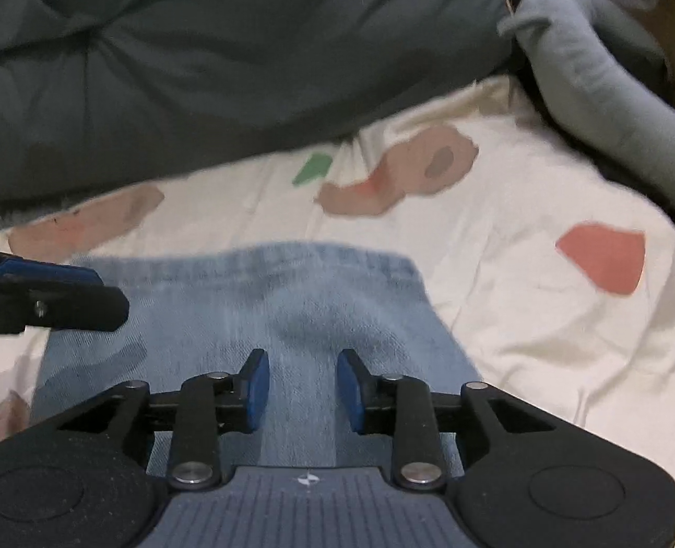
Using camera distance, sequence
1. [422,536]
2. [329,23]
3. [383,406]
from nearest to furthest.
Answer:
1. [422,536]
2. [383,406]
3. [329,23]

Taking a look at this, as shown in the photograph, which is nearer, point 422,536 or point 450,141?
point 422,536

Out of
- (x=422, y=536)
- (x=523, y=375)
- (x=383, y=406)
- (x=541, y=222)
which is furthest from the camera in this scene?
(x=541, y=222)

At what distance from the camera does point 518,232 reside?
0.25 m

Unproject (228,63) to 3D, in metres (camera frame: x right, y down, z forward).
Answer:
(-0.104, -0.206, 0.327)

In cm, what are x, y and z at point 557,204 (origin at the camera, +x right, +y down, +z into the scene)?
(16.7, -5.1, 25.4)

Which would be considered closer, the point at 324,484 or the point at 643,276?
the point at 324,484

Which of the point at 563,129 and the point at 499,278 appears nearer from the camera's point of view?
the point at 499,278

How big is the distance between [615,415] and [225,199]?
0.36 meters

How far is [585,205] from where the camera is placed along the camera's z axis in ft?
0.81

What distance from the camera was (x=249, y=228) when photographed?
308mm

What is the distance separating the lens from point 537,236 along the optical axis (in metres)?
0.25

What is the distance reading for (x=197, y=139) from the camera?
364 mm

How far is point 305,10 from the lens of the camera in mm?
302

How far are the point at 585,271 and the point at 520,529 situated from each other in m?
0.23

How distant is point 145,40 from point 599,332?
461mm

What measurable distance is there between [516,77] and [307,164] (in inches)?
9.68

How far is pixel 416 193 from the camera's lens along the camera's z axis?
0.31 metres

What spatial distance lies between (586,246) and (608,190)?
0.07 m

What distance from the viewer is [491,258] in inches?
9.90

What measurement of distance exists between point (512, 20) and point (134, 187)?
41.9 cm

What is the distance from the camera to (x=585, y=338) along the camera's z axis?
0.21 metres

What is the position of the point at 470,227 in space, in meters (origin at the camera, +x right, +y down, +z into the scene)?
(0.098, -0.034, 0.270)
